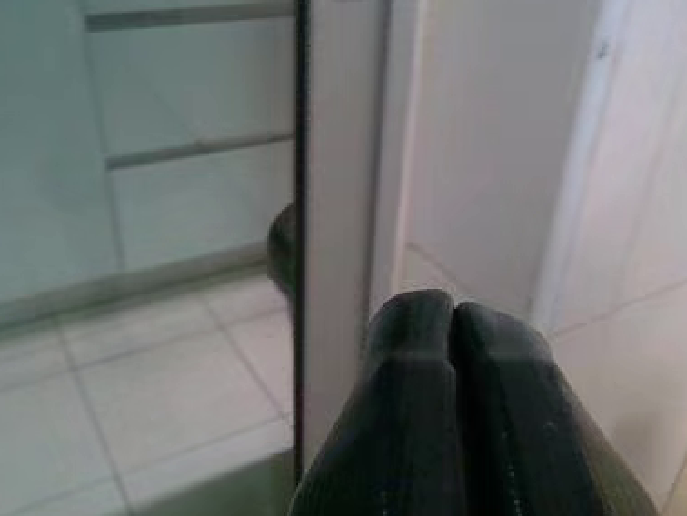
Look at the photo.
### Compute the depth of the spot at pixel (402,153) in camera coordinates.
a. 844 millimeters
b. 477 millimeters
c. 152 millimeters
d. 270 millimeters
b. 477 millimeters

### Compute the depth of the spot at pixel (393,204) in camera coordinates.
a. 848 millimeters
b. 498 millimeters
b. 498 millimeters

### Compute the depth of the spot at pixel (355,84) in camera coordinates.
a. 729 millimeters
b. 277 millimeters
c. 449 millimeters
c. 449 millimeters

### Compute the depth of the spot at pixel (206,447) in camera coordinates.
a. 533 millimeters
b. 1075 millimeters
b. 1075 millimeters

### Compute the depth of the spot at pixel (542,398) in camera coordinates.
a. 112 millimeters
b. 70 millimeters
b. 70 millimeters

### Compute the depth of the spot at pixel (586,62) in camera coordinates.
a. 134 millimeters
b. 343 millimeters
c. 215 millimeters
b. 343 millimeters

